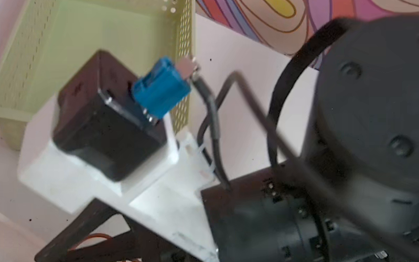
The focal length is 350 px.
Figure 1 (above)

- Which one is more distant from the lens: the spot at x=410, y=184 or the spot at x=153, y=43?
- the spot at x=153, y=43
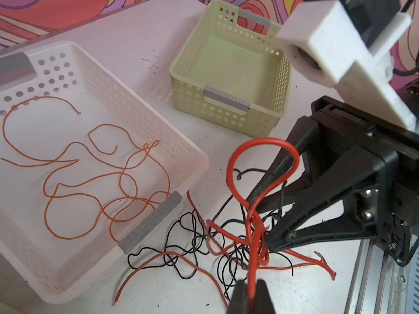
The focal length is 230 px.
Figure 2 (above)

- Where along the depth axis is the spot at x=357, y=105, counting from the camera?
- around 14.3 centimetres
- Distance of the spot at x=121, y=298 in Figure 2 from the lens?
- around 29.7 centimetres
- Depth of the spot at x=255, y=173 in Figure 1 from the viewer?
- around 18.7 centimetres
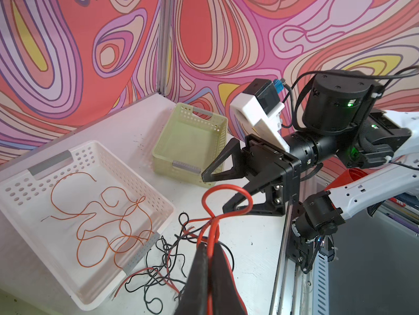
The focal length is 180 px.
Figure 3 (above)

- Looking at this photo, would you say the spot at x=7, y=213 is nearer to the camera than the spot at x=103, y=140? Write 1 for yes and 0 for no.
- 1
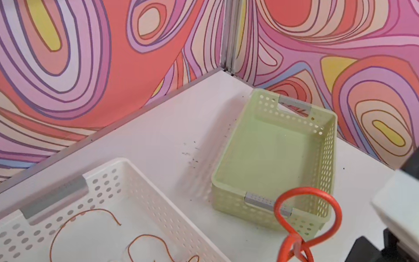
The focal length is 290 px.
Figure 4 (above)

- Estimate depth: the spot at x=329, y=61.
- around 70.4 centimetres
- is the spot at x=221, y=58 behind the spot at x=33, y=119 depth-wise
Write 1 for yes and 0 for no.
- 1
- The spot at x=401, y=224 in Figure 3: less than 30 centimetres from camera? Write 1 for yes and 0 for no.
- 0
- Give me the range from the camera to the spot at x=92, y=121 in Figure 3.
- around 64.0 centimetres
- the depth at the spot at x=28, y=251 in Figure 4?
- around 48.9 centimetres
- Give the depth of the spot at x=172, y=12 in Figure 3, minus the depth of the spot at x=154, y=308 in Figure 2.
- 39.1 centimetres
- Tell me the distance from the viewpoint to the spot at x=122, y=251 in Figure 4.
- around 50.2 centimetres
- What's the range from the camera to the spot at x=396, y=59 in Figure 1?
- around 11.9 centimetres
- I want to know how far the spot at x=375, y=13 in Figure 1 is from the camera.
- around 59.5 centimetres
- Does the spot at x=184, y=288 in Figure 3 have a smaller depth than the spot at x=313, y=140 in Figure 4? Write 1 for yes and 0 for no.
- 1
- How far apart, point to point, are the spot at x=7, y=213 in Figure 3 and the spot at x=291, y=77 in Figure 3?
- around 79.5 centimetres
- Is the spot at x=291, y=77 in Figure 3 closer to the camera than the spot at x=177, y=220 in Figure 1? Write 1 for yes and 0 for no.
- 0
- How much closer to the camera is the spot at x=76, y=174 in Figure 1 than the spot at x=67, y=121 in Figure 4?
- 54.4 centimetres
